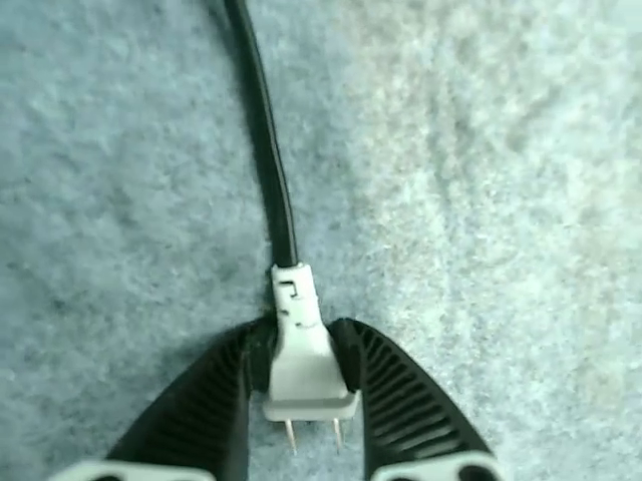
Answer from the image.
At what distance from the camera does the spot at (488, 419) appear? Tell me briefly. 6.3 inches from the camera.
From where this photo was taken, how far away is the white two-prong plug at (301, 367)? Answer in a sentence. It's roughly 4.8 inches from the lens.
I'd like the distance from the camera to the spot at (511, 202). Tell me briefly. Close to 5.5 inches.
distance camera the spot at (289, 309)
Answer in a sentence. I'd say 4.9 inches.
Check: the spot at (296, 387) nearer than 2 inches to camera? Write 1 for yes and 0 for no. 0
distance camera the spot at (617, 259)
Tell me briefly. 5.9 inches from the camera.
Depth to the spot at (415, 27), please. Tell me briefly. Close to 4.9 inches.
